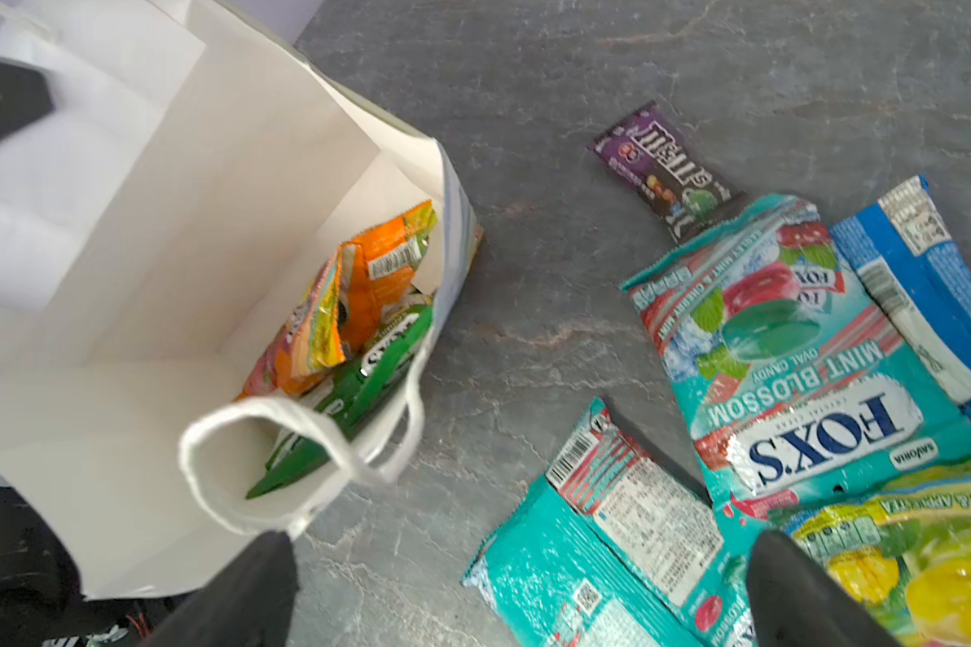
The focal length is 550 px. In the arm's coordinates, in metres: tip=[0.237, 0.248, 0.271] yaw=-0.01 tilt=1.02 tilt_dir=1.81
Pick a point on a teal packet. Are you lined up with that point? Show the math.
Teal packet: pixel (605, 570)
Spot straight below the gripper: (682, 576)
Error right in the image ≈ -0.038 m
Error up in the image ≈ 0.002 m
Image right, in the arm's axes = (cos(yaw), sin(yaw)) = (cos(-0.01), sin(-0.01)) = (1.000, -0.010)
Image up, in the arm's axes = (-sin(yaw), cos(yaw)) = (0.010, 1.000)
Move = error right * image right + error up * image up = -0.038 * (1.000, -0.010) + 0.002 * (0.010, 1.000) = (-0.038, 0.002) m
New position = tip + move = (0.237, 0.248) + (-0.038, 0.002) = (0.199, 0.250) m
Length of the move = sqrt((-0.038)^2 + 0.002^2) = 0.038 m
Lined up (within 0.02 m)? 0.038 >= 0.02, so no
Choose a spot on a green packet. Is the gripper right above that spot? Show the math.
Green packet: pixel (350, 391)
Spot straight below the gripper: (682, 576)
Error right in the image ≈ -0.166 m
Error up in the image ≈ 0.085 m
Image right, in the arm's axes = (cos(yaw), sin(yaw)) = (cos(-0.01), sin(-0.01)) = (1.000, -0.010)
Image up, in the arm's axes = (-sin(yaw), cos(yaw)) = (0.010, 1.000)
Move = error right * image right + error up * image up = -0.166 * (1.000, -0.010) + 0.085 * (0.010, 1.000) = (-0.165, 0.087) m
New position = tip + move = (0.237, 0.248) + (-0.165, 0.087) = (0.072, 0.335) m
Length of the move = sqrt((-0.165)^2 + 0.087^2) = 0.187 m
Lined up (within 0.02 m)? 0.187 >= 0.02, so no
